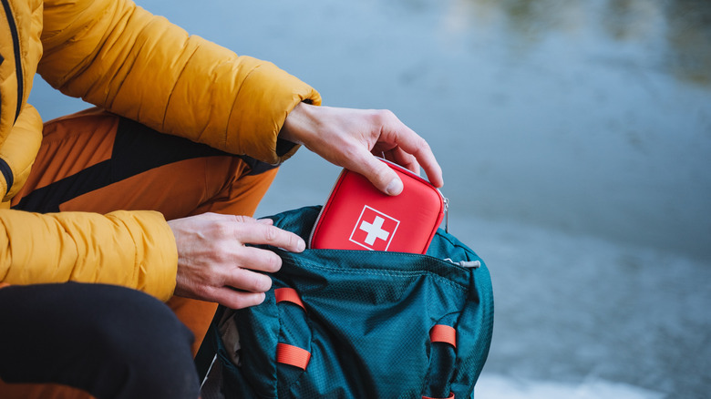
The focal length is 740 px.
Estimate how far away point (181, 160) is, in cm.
83.6
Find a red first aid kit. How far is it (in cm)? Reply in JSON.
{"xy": [378, 214], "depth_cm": 77.3}
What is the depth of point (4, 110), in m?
0.673
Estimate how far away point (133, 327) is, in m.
0.564
